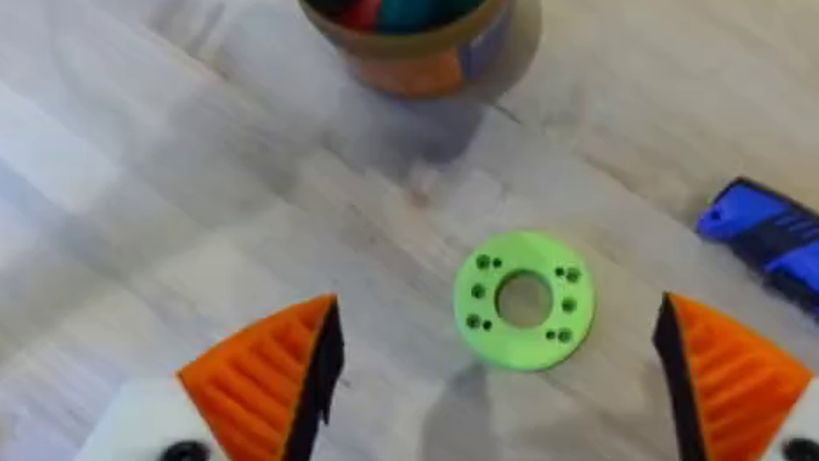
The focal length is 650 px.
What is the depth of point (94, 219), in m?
0.455
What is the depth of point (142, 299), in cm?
44.3
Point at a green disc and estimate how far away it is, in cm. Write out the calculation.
Location: (519, 348)
Endpoints: (454, 301), (593, 301)
Apparent size = 593 - 454 = 139 px
Actual size: about 8.8 cm
Distance from the camera = focal length * actual size / apparent size = 650 * 8.8 / 139 = 41.2 cm
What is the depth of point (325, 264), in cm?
44.0
